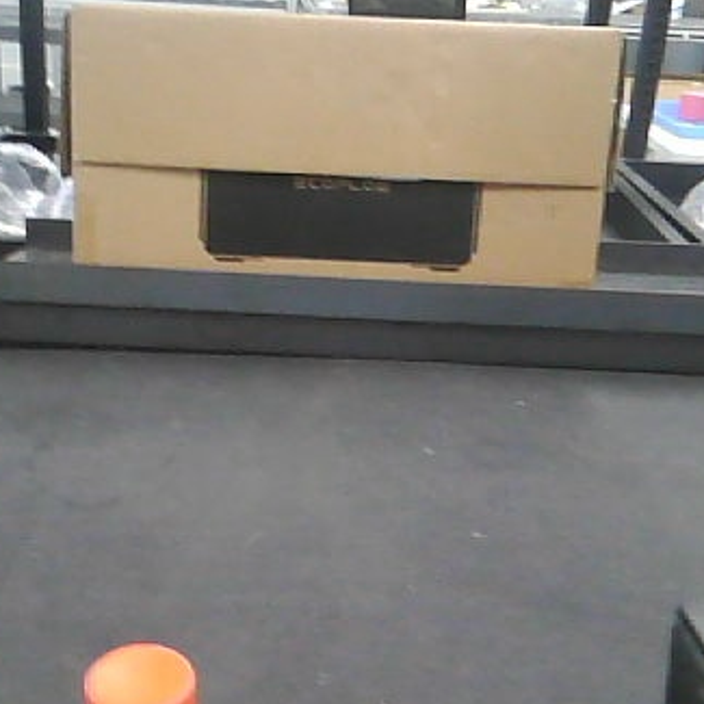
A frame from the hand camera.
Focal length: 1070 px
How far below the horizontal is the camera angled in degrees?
23°

